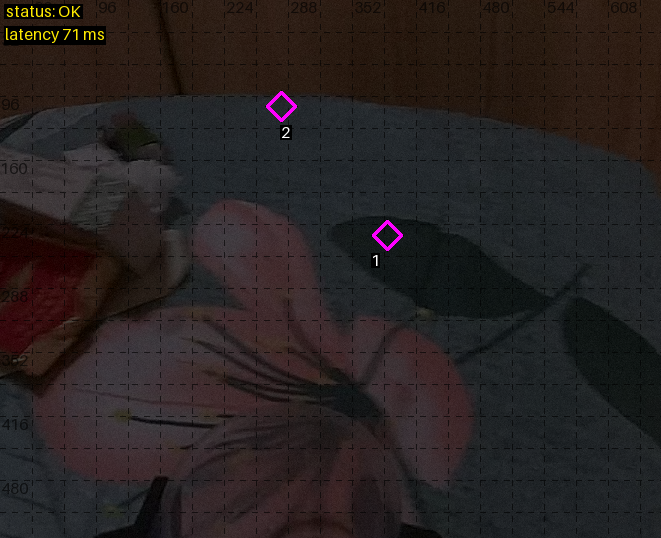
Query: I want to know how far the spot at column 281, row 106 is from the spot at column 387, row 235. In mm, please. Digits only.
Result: 157
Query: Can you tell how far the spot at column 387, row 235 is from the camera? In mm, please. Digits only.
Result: 226
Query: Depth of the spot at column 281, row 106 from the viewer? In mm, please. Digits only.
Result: 334
